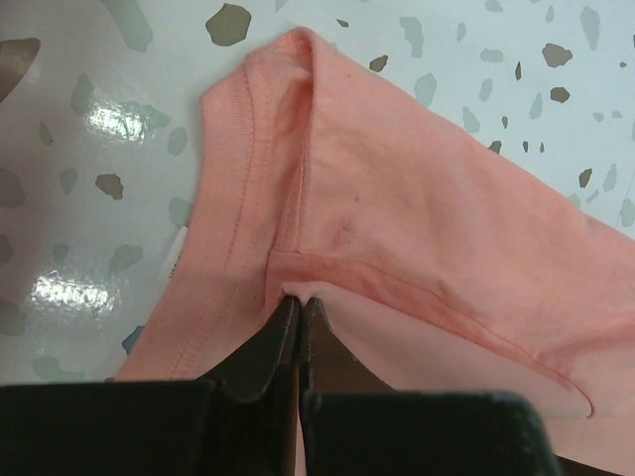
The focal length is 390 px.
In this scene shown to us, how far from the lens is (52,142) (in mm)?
141

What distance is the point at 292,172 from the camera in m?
0.171

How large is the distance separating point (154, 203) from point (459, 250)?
0.484 ft

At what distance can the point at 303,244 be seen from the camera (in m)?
0.173

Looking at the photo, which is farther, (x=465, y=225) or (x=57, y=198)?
(x=465, y=225)

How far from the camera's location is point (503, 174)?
0.663 ft

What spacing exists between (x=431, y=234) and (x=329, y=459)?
0.174m

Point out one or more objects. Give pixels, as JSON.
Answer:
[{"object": "hem", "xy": [294, 292]}]

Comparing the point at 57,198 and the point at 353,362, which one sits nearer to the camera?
the point at 353,362

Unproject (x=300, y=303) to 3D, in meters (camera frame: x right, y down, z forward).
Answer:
(-0.008, 0.022, 0.135)

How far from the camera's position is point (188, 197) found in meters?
0.159

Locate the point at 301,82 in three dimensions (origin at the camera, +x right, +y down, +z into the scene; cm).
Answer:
(-0.9, -6.6, 16.0)

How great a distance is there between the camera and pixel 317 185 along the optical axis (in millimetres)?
171

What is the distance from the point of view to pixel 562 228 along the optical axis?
220 mm

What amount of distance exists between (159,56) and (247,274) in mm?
94

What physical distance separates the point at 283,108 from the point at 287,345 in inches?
4.14

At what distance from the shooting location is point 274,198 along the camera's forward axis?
0.560ft
